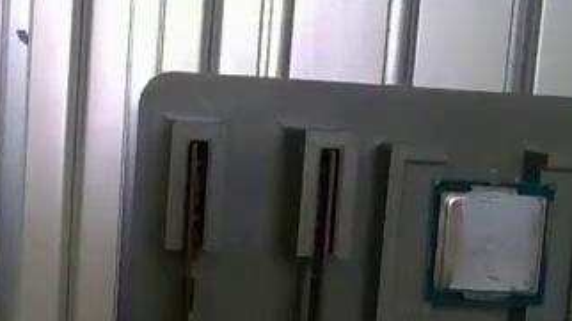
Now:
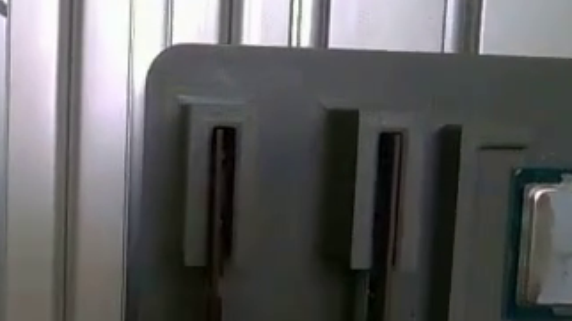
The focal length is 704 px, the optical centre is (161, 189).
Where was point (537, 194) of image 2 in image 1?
[451, 200]
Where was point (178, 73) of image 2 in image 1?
[165, 96]
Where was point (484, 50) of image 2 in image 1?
[416, 83]
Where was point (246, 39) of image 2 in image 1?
[222, 69]
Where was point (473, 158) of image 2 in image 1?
[400, 170]
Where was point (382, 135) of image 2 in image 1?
[324, 151]
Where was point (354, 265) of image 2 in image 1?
[299, 253]
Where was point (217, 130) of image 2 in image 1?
[193, 143]
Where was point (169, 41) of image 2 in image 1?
[159, 69]
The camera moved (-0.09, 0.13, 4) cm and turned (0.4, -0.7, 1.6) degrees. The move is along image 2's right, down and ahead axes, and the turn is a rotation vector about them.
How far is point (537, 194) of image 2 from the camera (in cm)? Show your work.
In image 1: (451, 200)
Lens distortion: small
With the camera's turn undone = (451, 200) rotated by (-0.4, 0.7, -1.6) degrees = (461, 197)
Disparity in x = 461 - 537 = -76 px
Pixels from centre = 461 - 161 = 300 px
Depth = (focal length * move right - pixels from centre * move ahead) / disparity = (704 * (-0.09) - 300 * 4) / (-76) = (-63.36 - 1200) / (-76) = -1263.36 / (-76) = 16.6 cm
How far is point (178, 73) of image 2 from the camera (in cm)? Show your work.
In image 1: (165, 96)
Lens distortion: small
With the camera's turn undone = (165, 96) rotated by (-0.4, 0.7, -1.6) degrees = (171, 101)
Disparity in y = 101 - 73 = 28 px
Pixels from centre = 101 - 189 = -88 px
Depth = (focal length * move down - pixels from centre * move ahead) / disparity = (704 * 0.13 - (-88) * 4) / 28 = (91.52 - (-352)) / 28 = 443.52 / 28 = 15.8 cm
